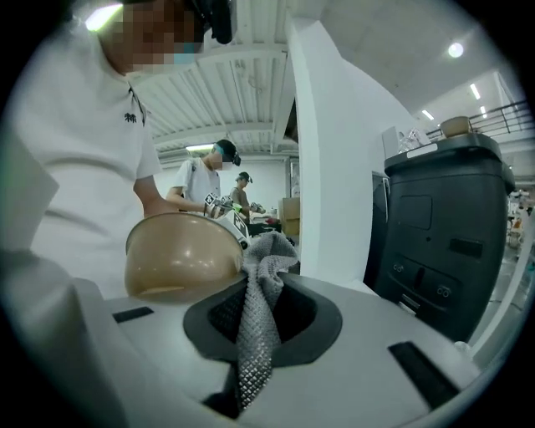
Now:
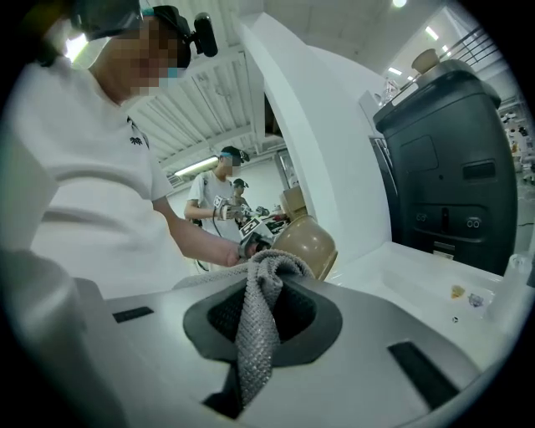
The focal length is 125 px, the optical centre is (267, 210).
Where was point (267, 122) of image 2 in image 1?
[288, 126]
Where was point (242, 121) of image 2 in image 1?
[265, 117]
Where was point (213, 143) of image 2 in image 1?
[231, 129]
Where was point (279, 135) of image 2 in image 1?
[296, 141]
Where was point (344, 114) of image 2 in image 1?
[357, 150]
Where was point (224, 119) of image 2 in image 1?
[249, 110]
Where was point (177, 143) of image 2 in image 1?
[197, 119]
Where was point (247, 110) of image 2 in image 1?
[273, 109]
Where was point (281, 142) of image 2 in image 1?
[296, 149]
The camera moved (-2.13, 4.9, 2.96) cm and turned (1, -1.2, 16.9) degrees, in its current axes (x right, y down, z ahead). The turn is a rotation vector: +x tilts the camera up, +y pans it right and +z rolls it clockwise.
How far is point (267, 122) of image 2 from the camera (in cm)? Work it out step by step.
In image 1: (288, 126)
Lens distortion: too large to triangulate
Estimated depth ≈ 224.1 cm
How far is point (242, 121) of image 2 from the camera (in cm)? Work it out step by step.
In image 1: (265, 117)
Lens distortion: too large to triangulate
Estimated depth ≈ 221.2 cm
